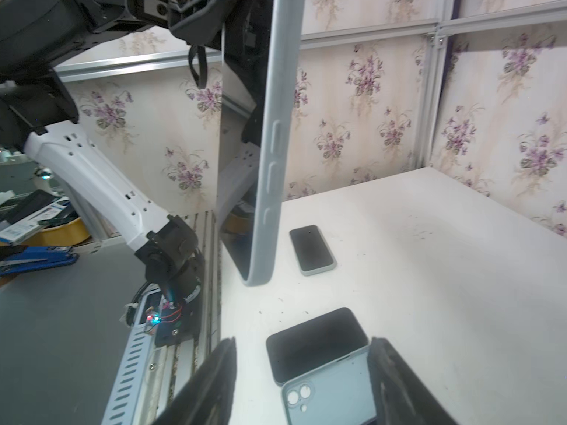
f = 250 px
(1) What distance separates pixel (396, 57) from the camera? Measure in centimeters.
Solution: 70
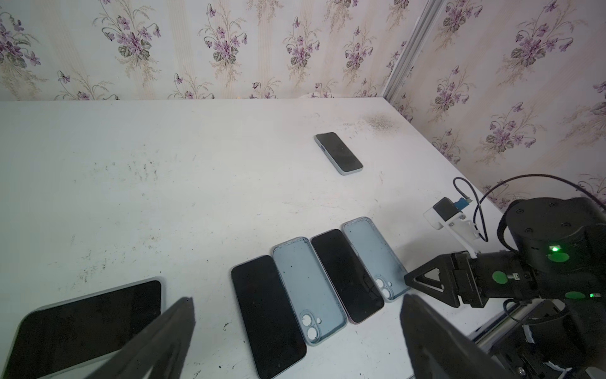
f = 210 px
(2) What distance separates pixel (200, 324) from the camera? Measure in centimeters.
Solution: 29
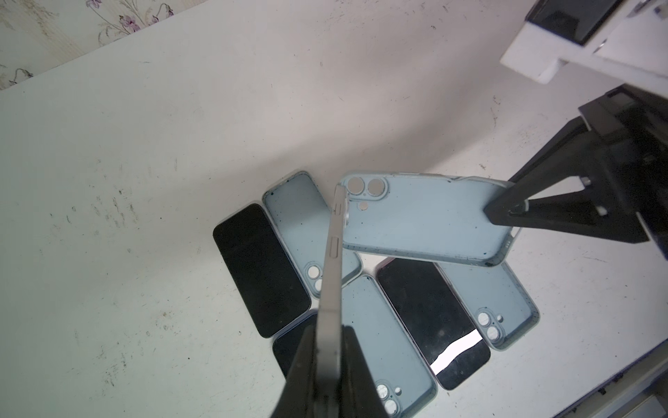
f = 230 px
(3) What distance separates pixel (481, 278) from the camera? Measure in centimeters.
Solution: 30
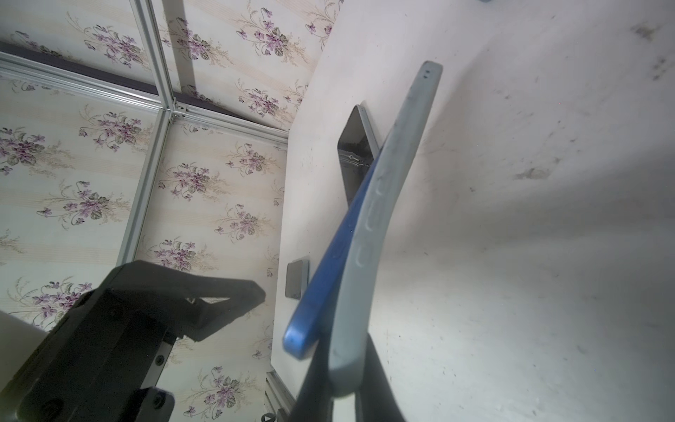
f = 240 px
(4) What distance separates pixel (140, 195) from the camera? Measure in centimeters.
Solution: 65
